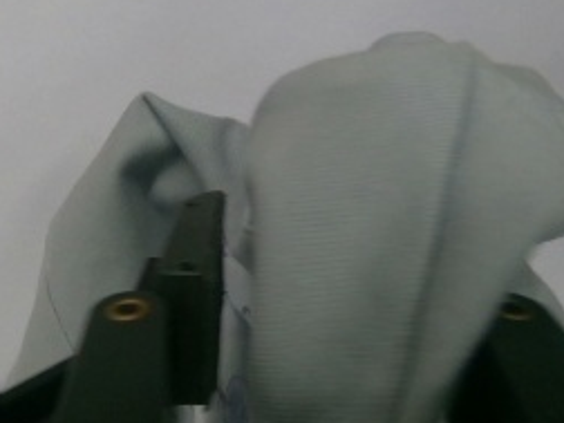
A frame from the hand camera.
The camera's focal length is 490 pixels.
<question>Find the depth of the garment located at (417, 204).
1: 3.0 inches
2: 0.9 inches
3: 1.7 inches
4: 0.5 inches</question>
<answer>1</answer>
<question>Now find how far the garment located at (417, 204) is from the spot at pixel (32, 16).
1: 5.1 inches
2: 10.4 inches
3: 21.3 inches
4: 2.5 inches</question>
<answer>2</answer>
<question>Nearer to camera: the spot at pixel (144, 354), or the spot at pixel (32, 16)?
1: the spot at pixel (144, 354)
2: the spot at pixel (32, 16)</question>
<answer>1</answer>
